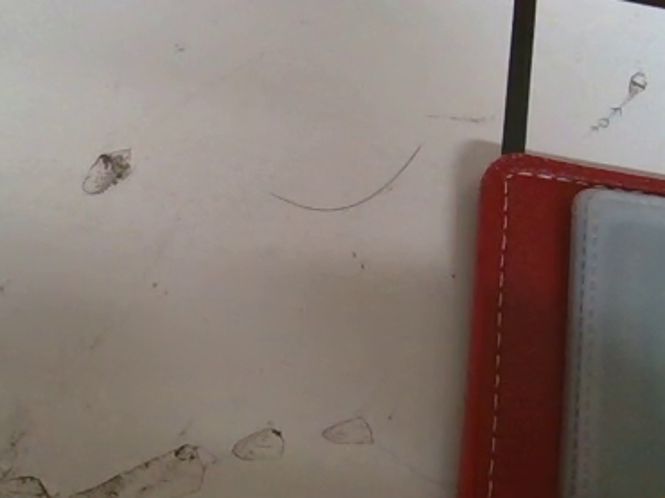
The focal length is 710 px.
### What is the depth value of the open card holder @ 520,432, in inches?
4.1 in

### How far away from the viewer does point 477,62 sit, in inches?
4.7 in

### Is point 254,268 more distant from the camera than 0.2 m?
Nope

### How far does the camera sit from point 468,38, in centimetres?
12.1 cm

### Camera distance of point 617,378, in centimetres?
10.4 cm

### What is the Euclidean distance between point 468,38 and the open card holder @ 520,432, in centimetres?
6.4 cm

